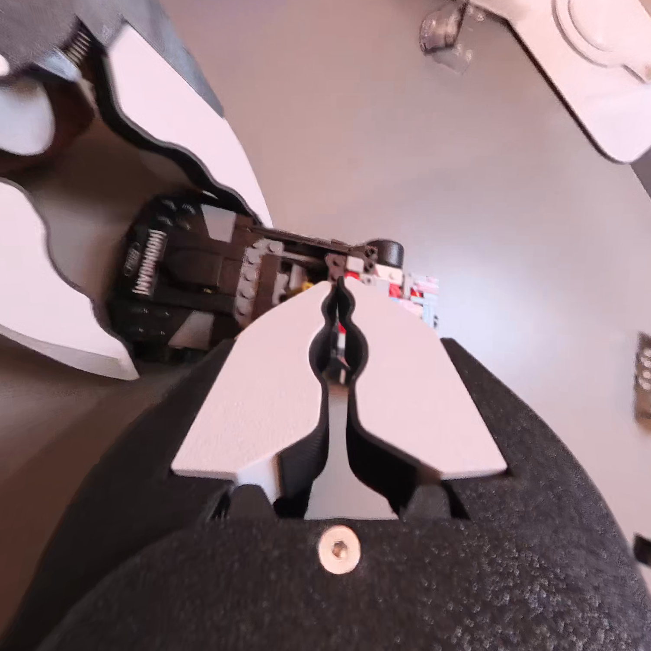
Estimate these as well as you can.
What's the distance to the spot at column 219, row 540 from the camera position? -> roughly 5.3 centimeters
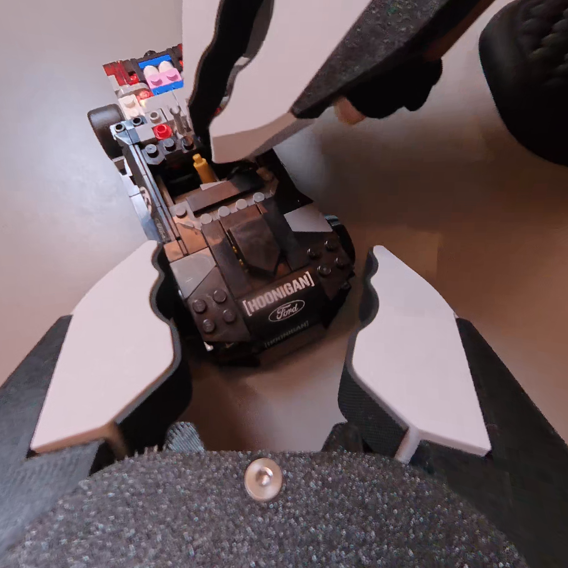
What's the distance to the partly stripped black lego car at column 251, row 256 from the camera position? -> roughly 11.7 centimeters
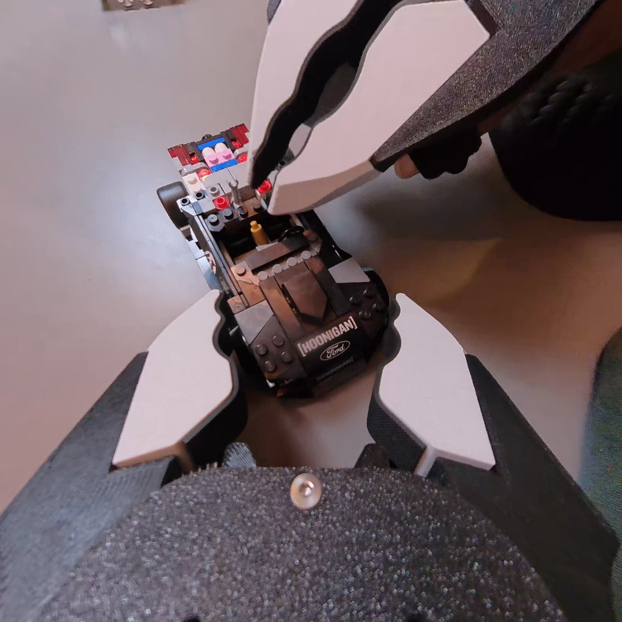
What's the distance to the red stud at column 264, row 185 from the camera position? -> roughly 13.7 centimeters
